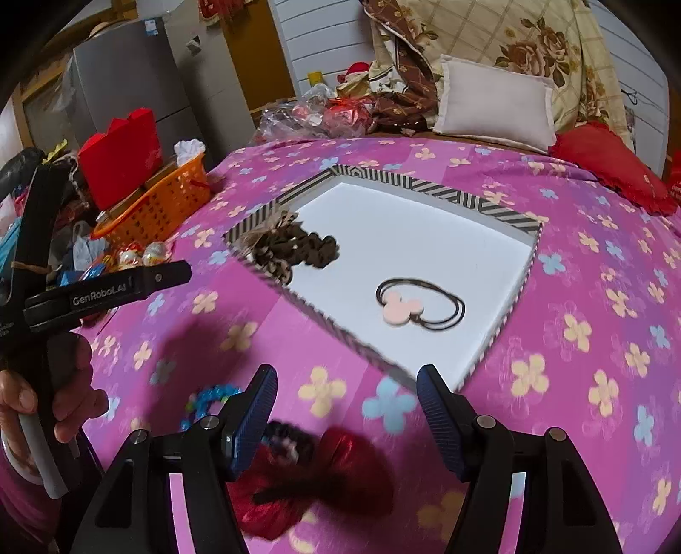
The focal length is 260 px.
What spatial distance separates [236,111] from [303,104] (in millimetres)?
718

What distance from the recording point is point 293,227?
12.05 inches

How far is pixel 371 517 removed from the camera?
5.01 inches

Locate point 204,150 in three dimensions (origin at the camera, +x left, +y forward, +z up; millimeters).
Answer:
(325, 477, 359)

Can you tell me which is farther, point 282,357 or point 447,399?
point 282,357

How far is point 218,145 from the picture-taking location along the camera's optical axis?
1364 millimetres

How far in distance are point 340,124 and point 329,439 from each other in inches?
34.61

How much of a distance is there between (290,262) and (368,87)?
3.001 feet

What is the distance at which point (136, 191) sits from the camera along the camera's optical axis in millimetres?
386

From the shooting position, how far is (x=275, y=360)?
224mm

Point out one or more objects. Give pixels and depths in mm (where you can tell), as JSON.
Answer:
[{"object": "red bow", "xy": [341, 477], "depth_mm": 123}, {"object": "hair tie", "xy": [422, 307]}, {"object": "bed", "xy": [575, 264]}, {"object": "striped tray", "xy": [502, 213], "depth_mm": 248}]

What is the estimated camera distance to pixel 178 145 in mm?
454

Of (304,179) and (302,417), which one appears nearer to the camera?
(302,417)

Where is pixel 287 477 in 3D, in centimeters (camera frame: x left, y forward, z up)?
(3.1, 12.4, -9.9)

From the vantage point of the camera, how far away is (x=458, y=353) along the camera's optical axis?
7.52 inches

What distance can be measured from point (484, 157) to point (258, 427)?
22.23 inches

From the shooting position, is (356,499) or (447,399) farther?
(356,499)

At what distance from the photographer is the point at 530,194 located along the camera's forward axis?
1.051 feet
